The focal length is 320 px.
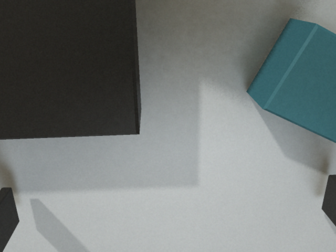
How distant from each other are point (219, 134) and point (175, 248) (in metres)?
0.049

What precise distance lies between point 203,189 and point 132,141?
0.030 m

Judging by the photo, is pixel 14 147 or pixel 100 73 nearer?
pixel 100 73

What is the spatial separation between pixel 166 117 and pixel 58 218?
54mm

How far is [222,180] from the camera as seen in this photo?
109 millimetres

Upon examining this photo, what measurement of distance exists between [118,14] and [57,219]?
3.06 inches

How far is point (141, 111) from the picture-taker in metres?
0.097

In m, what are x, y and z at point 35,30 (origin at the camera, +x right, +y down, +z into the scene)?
(-0.028, -0.020, 0.067)

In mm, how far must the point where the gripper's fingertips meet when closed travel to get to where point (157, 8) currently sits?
59

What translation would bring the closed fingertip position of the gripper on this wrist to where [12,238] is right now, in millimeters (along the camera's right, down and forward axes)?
(-58, 17, 10)

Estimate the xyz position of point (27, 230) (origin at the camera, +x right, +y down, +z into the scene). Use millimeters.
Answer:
(-50, 38, 113)

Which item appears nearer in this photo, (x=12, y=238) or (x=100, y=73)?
(x=100, y=73)

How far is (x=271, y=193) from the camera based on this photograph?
0.112 m

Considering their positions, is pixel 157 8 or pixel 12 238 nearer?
pixel 157 8

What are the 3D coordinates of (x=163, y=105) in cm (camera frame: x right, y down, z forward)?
(-0.1, -0.6, 9.7)

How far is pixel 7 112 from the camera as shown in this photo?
0.074m

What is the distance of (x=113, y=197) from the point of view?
0.358 feet

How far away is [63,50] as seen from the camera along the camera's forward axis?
0.069 meters

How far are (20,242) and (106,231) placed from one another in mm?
32

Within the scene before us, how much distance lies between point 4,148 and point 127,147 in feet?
0.129

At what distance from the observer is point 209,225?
116mm

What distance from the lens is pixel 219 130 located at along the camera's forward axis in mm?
101

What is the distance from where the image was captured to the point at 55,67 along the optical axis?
7.1 centimetres
